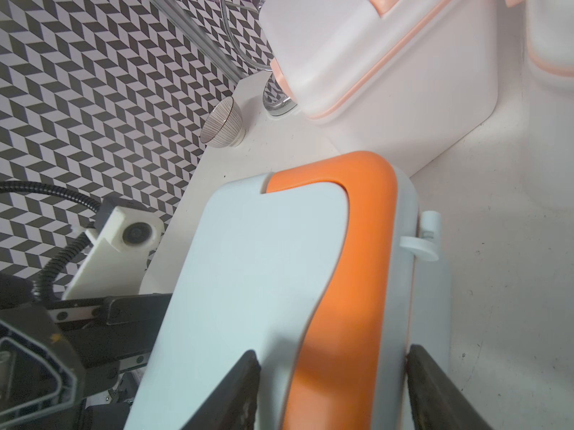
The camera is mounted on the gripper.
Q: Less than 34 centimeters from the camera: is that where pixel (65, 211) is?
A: Nope
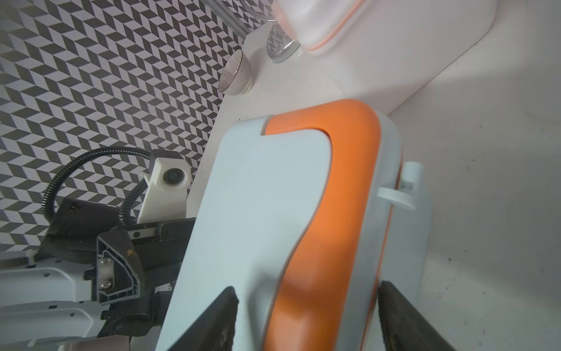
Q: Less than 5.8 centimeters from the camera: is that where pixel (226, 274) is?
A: Nope
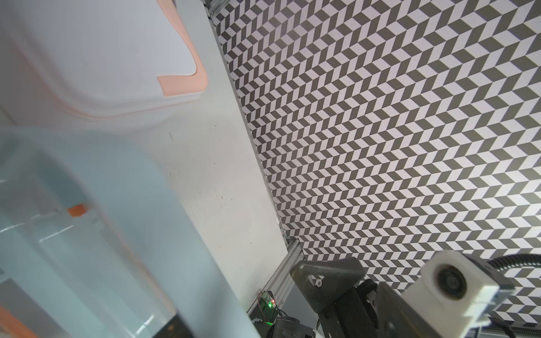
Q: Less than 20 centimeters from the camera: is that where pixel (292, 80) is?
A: Nope
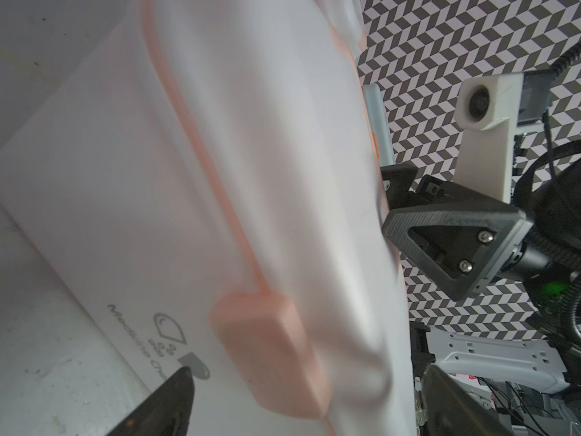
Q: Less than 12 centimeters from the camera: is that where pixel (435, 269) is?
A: Nope
